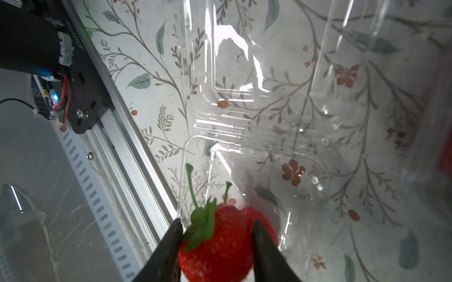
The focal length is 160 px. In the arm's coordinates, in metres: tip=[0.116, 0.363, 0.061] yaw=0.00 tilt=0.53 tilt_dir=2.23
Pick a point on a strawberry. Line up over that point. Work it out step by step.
Strawberry: at (219, 246)
Spot straight below the gripper: (220, 228)
Error right in the image ≈ 0.007 m
Error up in the image ≈ 0.003 m
Image right, in the arm's axes = (cos(yaw), sin(yaw)) = (cos(0.00), sin(0.00)) = (1.000, 0.000)
Image up, in the arm's axes = (-sin(yaw), cos(yaw)) = (0.000, 1.000)
Move = error right · image right + error up · image up = 0.007 · (1.000, 0.000) + 0.003 · (0.000, 1.000) = (0.007, 0.003) m
New position = tip + move = (0.116, 0.363) + (0.007, 0.003) = (0.123, 0.366) m
Length of the move = √(0.007² + 0.003²) = 0.008 m
Lined up already (within 0.02 m)? 0.008 < 0.02, so yes
